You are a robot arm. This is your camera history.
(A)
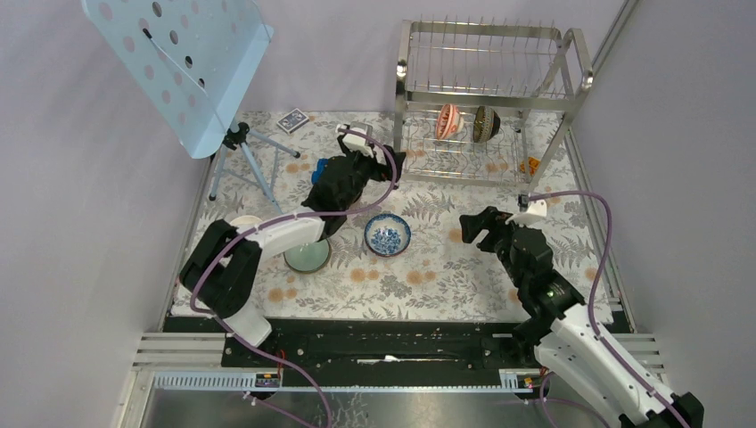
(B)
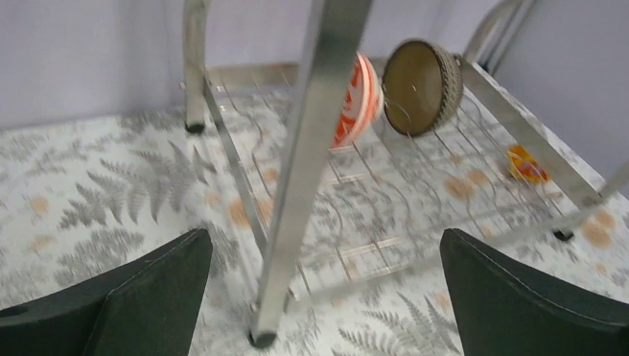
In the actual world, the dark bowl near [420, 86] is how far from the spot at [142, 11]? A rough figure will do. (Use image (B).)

about 30 cm

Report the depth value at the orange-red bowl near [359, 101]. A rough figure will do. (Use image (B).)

about 40 cm

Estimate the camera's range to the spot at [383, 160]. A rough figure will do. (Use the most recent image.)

about 52 cm

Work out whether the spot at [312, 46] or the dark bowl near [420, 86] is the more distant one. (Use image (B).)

the dark bowl near [420, 86]

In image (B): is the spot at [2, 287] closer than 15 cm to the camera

no

